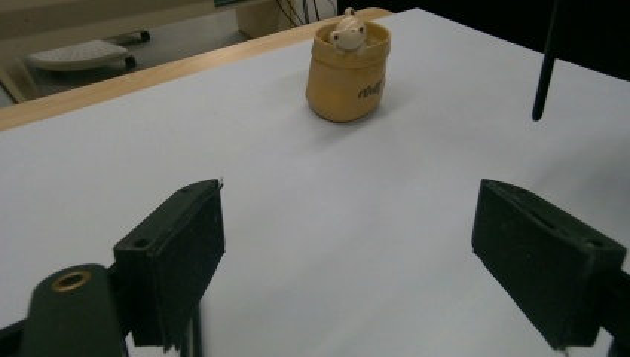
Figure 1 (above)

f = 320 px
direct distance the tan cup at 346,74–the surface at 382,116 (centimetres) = 7.2
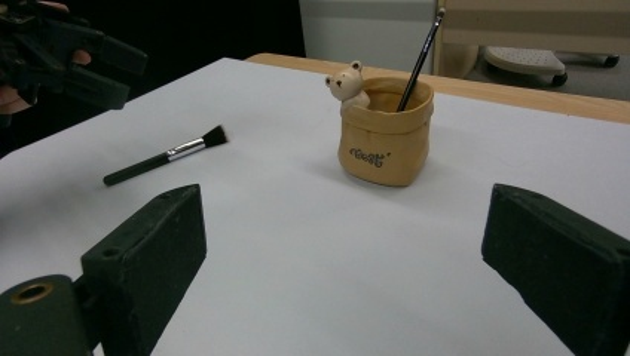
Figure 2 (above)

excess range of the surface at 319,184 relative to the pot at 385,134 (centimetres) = 5.4
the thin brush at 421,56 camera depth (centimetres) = 27.6
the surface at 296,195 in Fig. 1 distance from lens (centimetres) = 26.6
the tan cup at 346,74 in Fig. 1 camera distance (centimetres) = 29.9
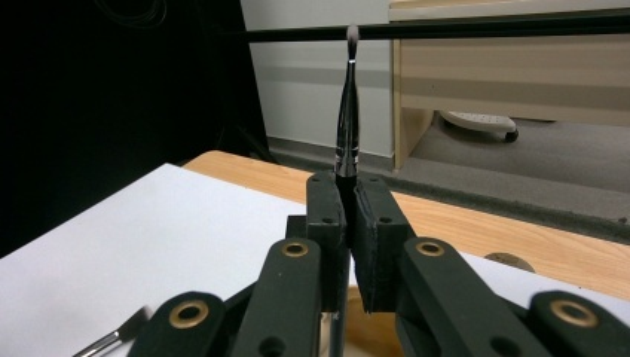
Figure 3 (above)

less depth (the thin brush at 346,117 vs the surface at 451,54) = thin brush at 346,117
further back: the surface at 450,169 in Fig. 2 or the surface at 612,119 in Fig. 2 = surface at 612,119 in Fig. 2
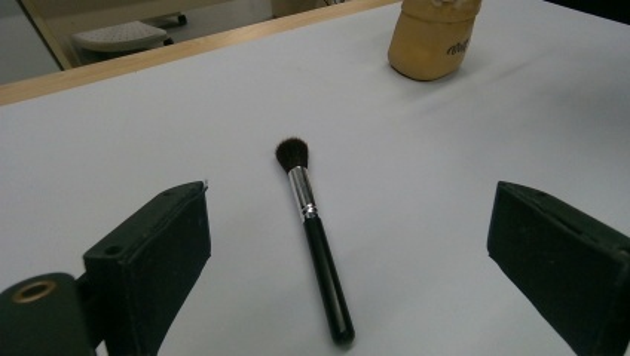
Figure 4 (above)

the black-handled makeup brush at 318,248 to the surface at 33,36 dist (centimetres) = 137.8
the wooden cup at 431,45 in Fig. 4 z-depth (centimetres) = 31.0
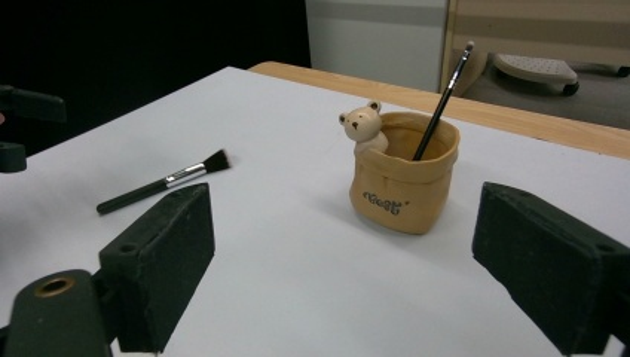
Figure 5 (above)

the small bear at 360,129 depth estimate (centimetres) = 22.9
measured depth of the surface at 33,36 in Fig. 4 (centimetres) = 106.2
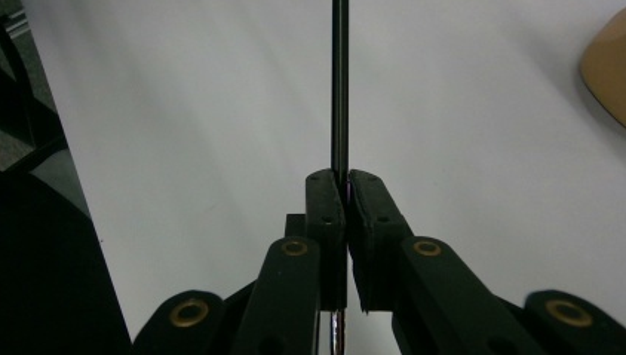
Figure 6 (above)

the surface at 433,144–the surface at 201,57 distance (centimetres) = 16.5
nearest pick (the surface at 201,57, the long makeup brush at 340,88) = long makeup brush at 340,88
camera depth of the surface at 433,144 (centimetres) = 19.1
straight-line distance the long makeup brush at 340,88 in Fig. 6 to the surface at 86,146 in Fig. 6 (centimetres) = 20.1
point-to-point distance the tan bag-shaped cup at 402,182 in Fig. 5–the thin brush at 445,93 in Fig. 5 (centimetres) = 8.1
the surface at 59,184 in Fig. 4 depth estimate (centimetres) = 23.7
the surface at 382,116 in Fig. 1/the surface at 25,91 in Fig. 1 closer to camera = surface at 382,116 in Fig. 1
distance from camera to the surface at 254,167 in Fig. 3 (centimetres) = 57.2
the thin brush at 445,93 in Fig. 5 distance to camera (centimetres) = 25.1
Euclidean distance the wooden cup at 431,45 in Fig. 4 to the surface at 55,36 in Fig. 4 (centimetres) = 134.6
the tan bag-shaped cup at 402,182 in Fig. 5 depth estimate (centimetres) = 23.4
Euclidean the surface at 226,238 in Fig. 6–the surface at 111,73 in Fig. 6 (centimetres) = 14.6
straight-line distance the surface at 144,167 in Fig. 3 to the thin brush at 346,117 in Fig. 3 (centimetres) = 146.5
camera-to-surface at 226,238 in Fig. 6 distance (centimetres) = 19.0
